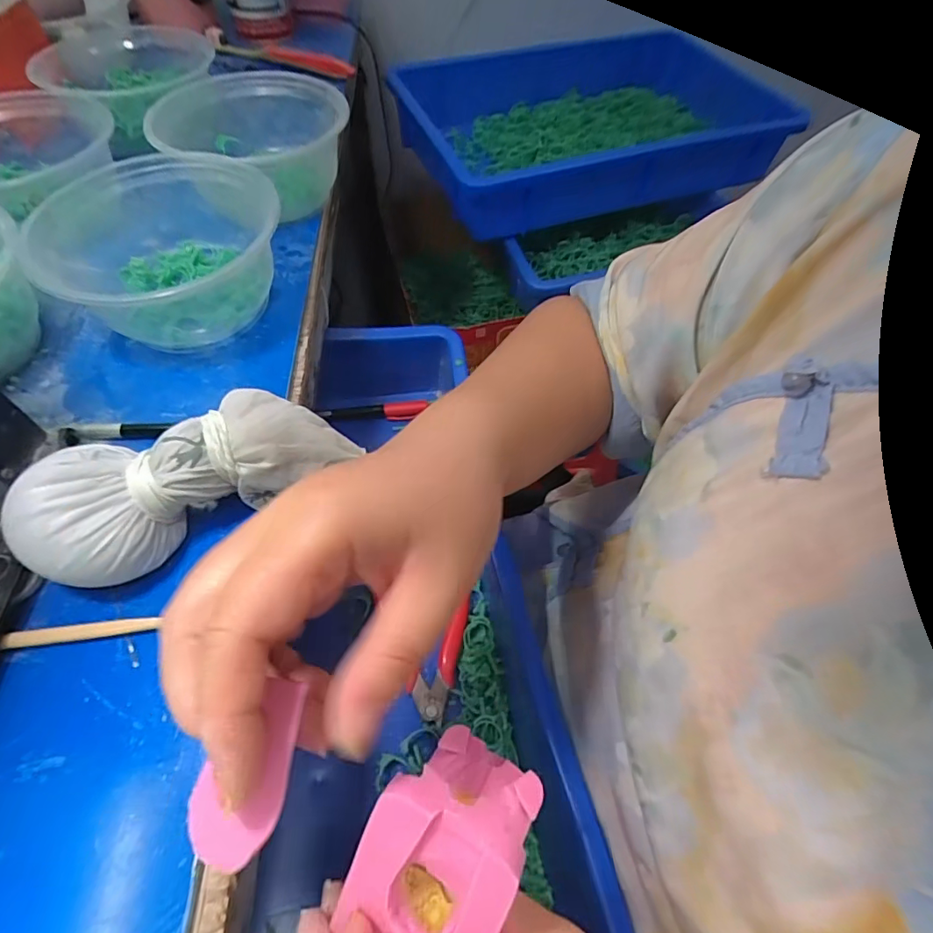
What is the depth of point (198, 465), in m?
0.211
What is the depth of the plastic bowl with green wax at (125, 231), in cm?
31.7
